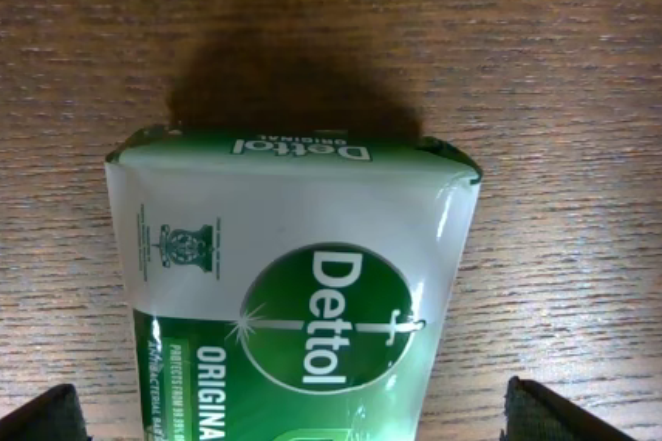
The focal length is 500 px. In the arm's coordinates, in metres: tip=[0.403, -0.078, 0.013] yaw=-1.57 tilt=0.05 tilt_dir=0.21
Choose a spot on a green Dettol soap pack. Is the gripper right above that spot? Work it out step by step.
Green Dettol soap pack: pixel (290, 338)
Going straight down, the gripper lands at: (295, 409)
Gap right in the picture: about -0.001 m
Gap up in the picture: about 0.022 m
Picture right, in the arm's axes = (cos(yaw), sin(yaw)) = (cos(-1.57), sin(-1.57)) = (0.001, -1.000)
Picture up, in the arm's axes = (-sin(yaw), cos(yaw)) = (1.000, 0.001)
Move = gap right * picture right + gap up * picture up = -0.001 * (0.001, -1.000) + 0.022 * (1.000, 0.001) = (0.022, 0.001) m
New position = tip + move = (0.403, -0.078) + (0.022, 0.001) = (0.425, -0.077) m
Length of the move = sqrt(0.022^2 + 0.001^2) = 0.022 m
Lined up (within 0.02 m)? 0.022 >= 0.02, so no
